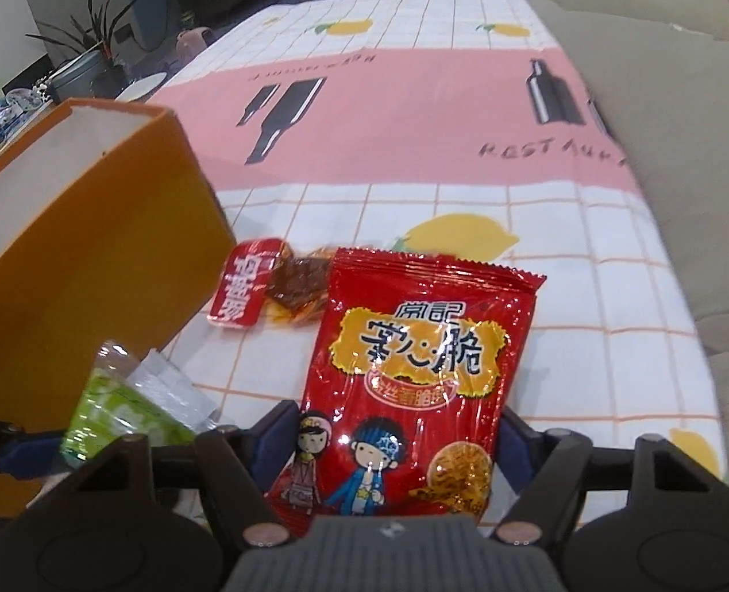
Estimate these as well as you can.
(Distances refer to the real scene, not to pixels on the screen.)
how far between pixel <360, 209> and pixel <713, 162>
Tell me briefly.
Straight line: 12.5 inches.
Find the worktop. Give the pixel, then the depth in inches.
<401, 111>, 14.4 inches
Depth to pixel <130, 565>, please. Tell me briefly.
Roughly 1.8 inches.
